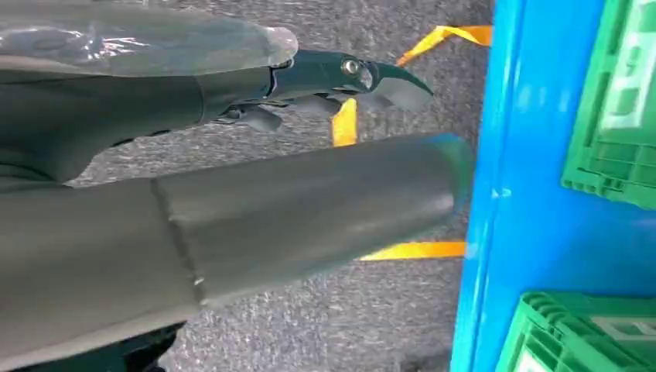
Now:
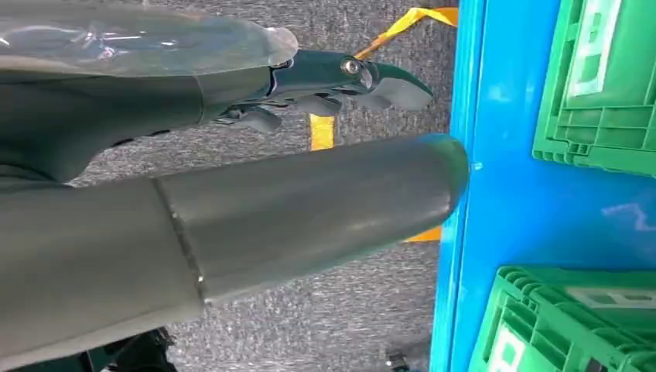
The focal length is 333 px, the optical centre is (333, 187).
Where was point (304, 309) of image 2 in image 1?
[321, 322]
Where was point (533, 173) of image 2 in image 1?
[560, 201]
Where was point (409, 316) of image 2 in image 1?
[425, 330]
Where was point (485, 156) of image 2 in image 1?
[512, 180]
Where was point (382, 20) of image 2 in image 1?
[408, 38]
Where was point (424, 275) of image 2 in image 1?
[441, 290]
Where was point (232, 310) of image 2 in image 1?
[250, 322]
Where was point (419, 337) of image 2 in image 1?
[435, 350]
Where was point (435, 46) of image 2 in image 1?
[460, 65]
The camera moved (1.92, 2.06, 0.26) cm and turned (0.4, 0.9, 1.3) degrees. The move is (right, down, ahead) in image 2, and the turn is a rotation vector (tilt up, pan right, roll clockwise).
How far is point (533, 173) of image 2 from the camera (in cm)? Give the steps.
In image 1: (560, 201)
Lens distortion: small
Without the rotation = (560, 201) rotated by (-0.4, -0.9, -1.3) degrees = (553, 198)
Disparity in y = 198 − 173 = 25 px
Pixels from centre = 198 − 187 = 11 px
Depth = (focal length × move down − pixels from centre × move ahead) / disparity = (333 × 2.06 − 11 × 0.26) / 25 = (685.98 − 2.86) / 25 = 683.12 / 25 = 27.3 cm
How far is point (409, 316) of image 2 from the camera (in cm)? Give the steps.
In image 1: (425, 330)
Lens distortion: small
Without the rotation = (425, 330) rotated by (-0.4, -0.9, -1.3) degrees = (423, 330)
Disparity in x = 423 − 409 = 14 px
Pixels from centre = 423 − 333 = 90 px
Depth = (focal length × move right − pixels from centre × move ahead) / disparity = (333 × 1.92 − 90 × 0.26) / 14 = (639.36 − 23.4) / 14 = 615.96 / 14 = 44.0 cm
